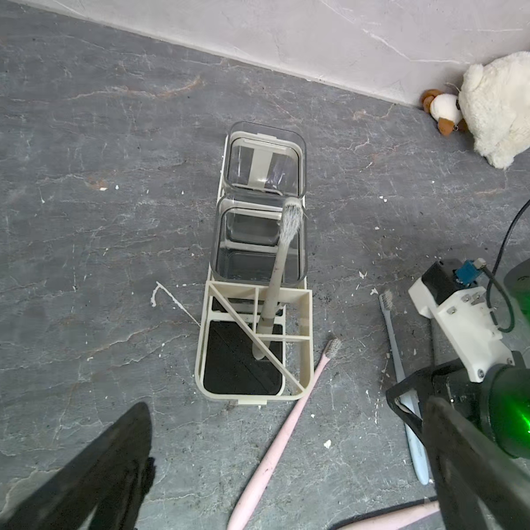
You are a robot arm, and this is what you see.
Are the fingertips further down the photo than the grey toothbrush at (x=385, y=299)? yes
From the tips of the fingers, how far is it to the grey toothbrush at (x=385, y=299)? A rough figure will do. 12 inches
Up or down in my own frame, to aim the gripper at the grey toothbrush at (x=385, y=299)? down
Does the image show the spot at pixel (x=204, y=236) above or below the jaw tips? above
